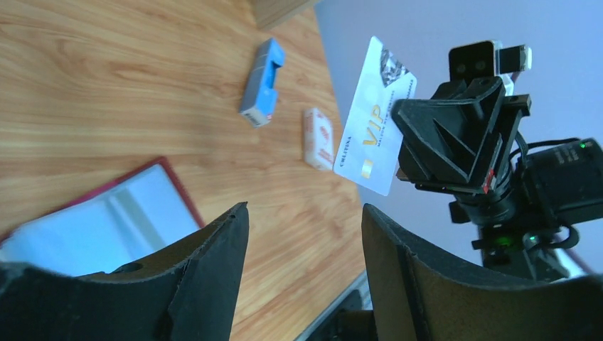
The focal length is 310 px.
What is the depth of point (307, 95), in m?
0.645
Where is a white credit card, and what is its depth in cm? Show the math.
Location: (371, 138)
Opposite edges: (359, 184), (396, 59)
Span in the image = sqrt((396 - 359)**2 + (184 - 59)**2) = 130 px
Actual span ~ 8.1 cm
Depth = focal length * actual span / span in the image = 310 * 8.1 / 130 = 19.3 cm
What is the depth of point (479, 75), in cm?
28.4
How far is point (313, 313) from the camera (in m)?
0.486
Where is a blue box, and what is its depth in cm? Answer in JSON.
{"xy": [260, 96], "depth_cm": 44.0}
